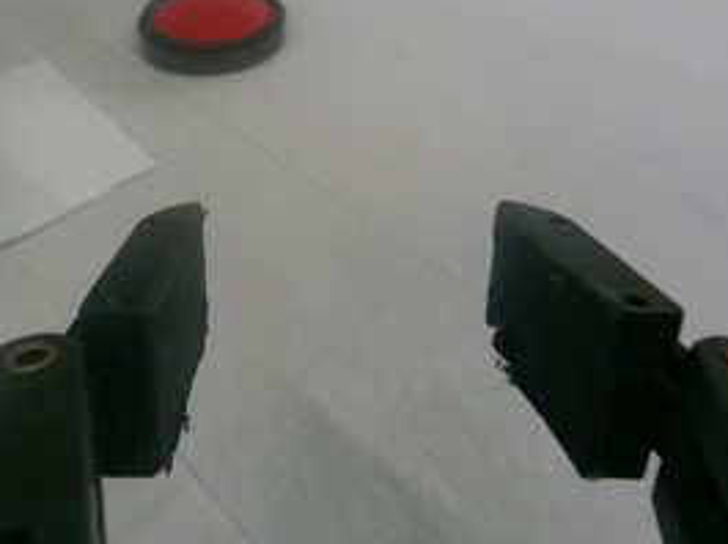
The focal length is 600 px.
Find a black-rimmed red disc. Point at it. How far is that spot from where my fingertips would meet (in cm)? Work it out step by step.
Where the fingertips would meet: at (343, 248), depth ≈ 11.2 cm
Black-rimmed red disc: at (212, 20), depth ≈ 27.6 cm
Forward = object depth - fingertip depth = 27.6 - 11.2 = 16.4 cm
Right of the fingertips ≈ -4.7 cm
Down from the fingertips ≈ -9.6 cm
Straight-line distance = sqrt(forward^2 + right^2 + down^2) = sqrt(16.4^2 + (-4.7)^2 + (-9.6)^2) = 19.6 cm
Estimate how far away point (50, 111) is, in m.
0.248
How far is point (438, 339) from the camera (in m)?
0.166
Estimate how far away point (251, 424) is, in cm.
14.9
